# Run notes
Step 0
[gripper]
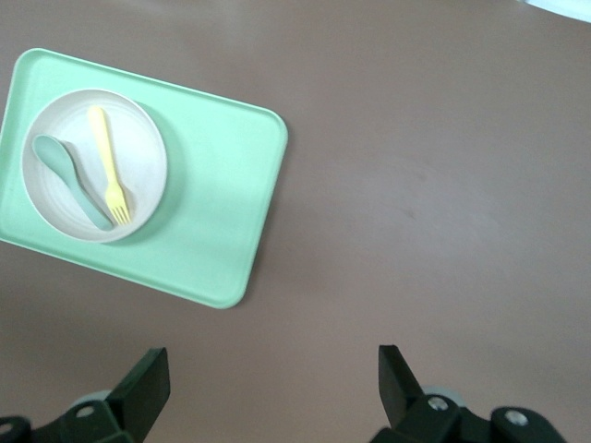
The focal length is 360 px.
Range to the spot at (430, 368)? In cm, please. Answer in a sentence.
Its depth is about 45.8 cm.
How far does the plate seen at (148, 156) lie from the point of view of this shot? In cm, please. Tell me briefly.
About 46.9 cm.
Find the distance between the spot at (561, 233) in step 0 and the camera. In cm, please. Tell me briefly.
Estimated at 43.7 cm.
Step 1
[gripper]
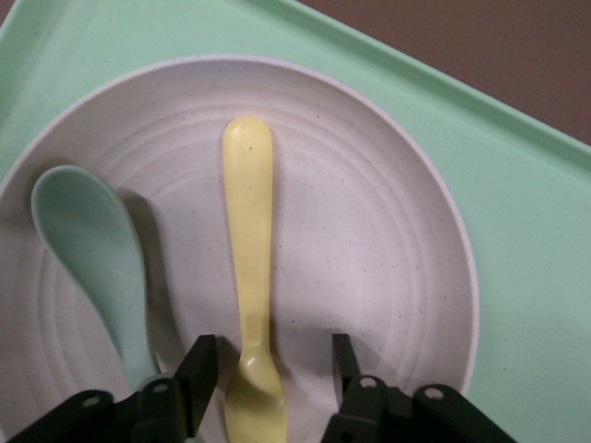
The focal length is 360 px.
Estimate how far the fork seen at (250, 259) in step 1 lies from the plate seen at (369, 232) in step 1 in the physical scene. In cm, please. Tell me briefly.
Estimated: 5.4 cm.
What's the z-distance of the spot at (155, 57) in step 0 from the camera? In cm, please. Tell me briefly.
Maybe 46.8 cm.
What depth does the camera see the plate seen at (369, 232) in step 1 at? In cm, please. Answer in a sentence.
It's roughly 15.9 cm from the lens.
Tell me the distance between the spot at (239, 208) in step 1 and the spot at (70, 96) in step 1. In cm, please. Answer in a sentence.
They're about 10.1 cm apart.
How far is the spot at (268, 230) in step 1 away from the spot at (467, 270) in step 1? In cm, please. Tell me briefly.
Estimated: 8.1 cm.
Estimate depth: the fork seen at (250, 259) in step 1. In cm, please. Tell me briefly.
Looks like 15.4 cm.
